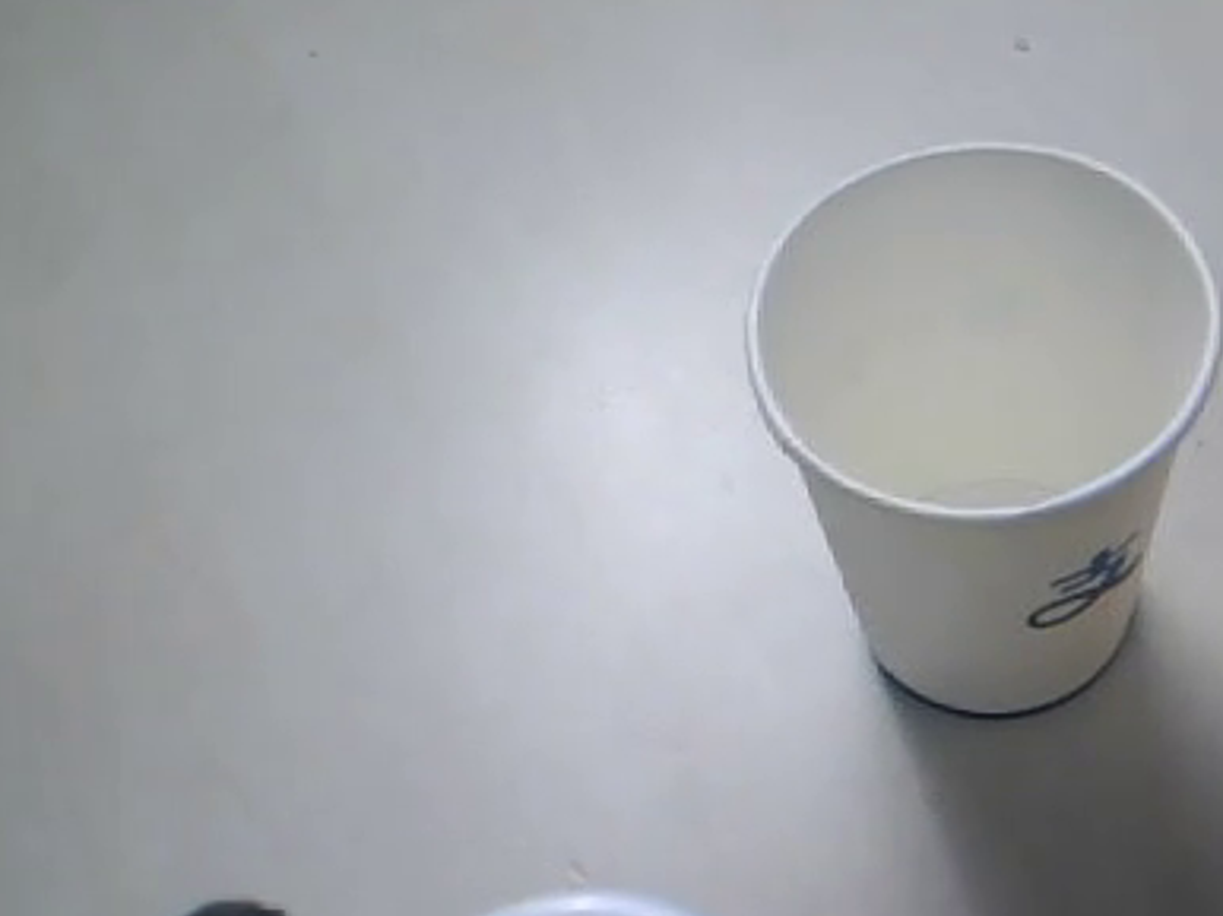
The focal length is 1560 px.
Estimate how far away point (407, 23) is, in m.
0.441
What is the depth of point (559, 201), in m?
0.392
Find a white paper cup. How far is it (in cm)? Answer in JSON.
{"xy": [986, 331], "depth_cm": 29.0}
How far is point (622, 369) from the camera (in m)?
0.359
